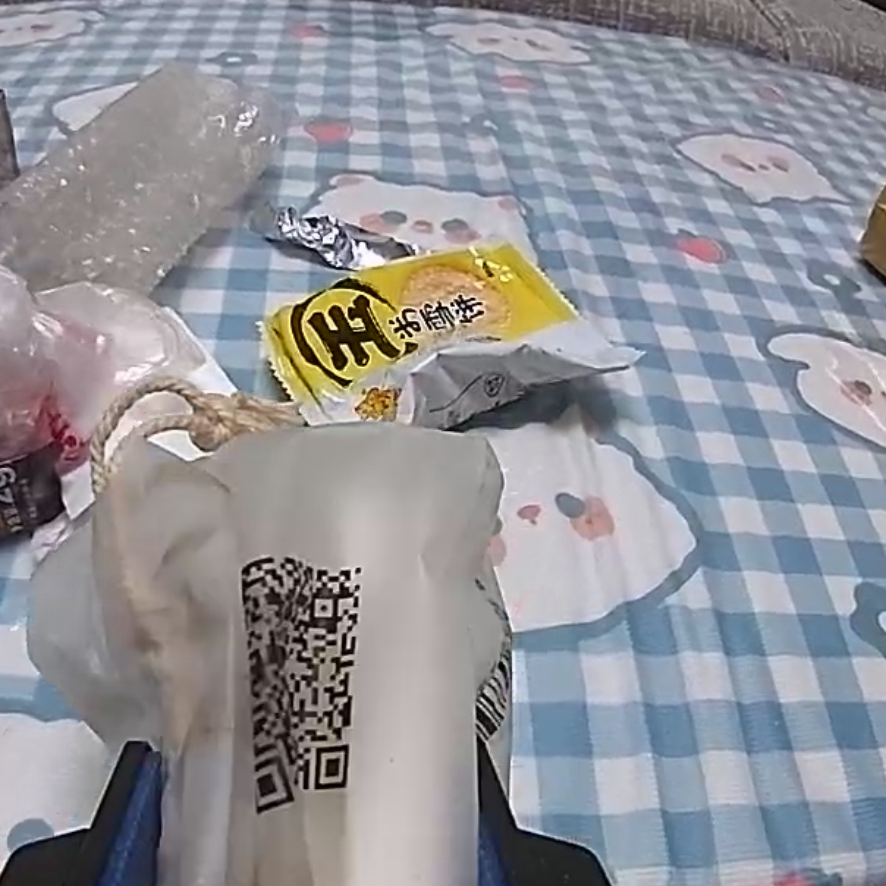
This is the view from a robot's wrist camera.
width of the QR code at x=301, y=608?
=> 1.2 cm
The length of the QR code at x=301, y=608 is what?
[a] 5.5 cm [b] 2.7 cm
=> b
